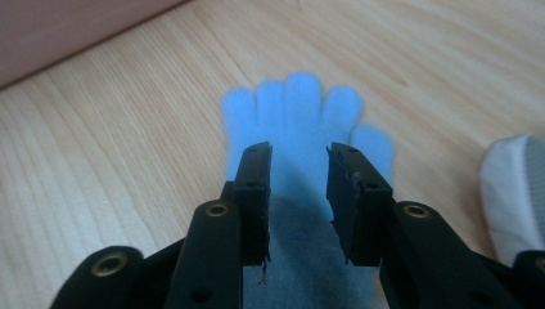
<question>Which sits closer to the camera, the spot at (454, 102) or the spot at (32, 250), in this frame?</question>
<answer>spot at (32, 250)</answer>
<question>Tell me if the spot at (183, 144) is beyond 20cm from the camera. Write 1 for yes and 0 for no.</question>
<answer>0</answer>
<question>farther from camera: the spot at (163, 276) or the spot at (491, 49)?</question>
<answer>spot at (491, 49)</answer>
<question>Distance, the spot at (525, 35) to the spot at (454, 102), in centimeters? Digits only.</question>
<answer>7.9</answer>
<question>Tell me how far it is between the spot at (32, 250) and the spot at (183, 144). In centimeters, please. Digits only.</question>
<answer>7.9</answer>
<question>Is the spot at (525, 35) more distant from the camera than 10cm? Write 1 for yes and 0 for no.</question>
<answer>1</answer>
